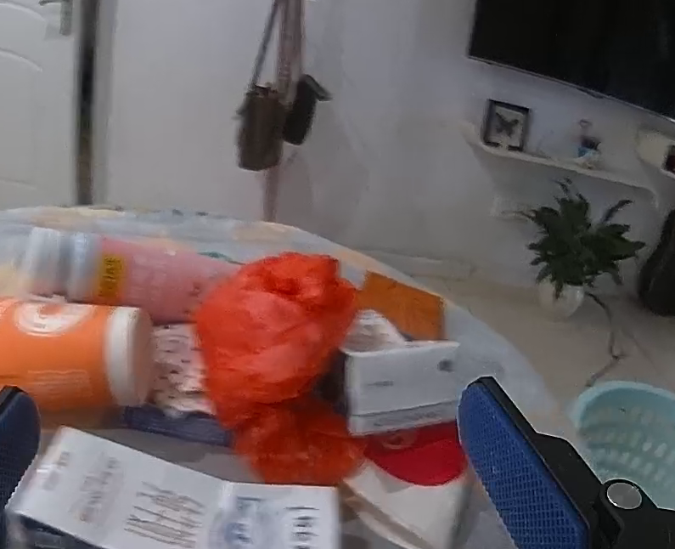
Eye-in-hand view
The extra depth of point (x=632, y=149) over point (x=72, y=507) is 1.75m.
The distance between the lens and point (x=435, y=75) is 1.74m.
Of point (x=368, y=377) and point (x=644, y=55), the one farther from the camera is point (x=644, y=55).
The distance from the camera to point (x=600, y=270) is 1.78m.
Between point (x=644, y=55) and point (x=502, y=90), the distance is 0.65m.
The estimated depth of point (x=502, y=90) from the camera is 1.78m.
